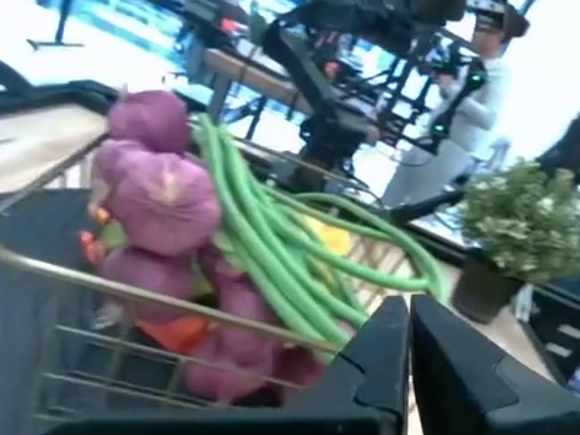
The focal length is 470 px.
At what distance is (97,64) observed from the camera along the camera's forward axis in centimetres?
400.4

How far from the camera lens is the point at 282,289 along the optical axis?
0.240 metres

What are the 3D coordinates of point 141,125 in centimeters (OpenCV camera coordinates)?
(-8.9, -5.6, 30.7)

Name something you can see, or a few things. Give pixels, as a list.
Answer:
- basket (55,348)

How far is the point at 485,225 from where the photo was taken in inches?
22.76

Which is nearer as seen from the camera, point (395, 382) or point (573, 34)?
point (395, 382)

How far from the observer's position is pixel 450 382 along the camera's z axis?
68mm

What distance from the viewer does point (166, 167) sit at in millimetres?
249

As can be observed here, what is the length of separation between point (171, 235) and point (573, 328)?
95.1 cm

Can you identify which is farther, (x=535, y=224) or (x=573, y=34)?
(x=573, y=34)

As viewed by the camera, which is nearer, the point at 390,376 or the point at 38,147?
the point at 390,376

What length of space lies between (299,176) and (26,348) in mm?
509

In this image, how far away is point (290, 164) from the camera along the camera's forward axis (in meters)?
0.792

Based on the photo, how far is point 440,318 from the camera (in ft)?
0.283

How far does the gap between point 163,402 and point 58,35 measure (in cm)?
454.1

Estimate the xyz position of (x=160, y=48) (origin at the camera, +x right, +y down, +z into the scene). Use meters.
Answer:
(-1.049, -1.394, 4.138)

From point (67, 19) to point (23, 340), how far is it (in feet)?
14.955

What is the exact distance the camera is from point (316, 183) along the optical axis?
0.758 meters
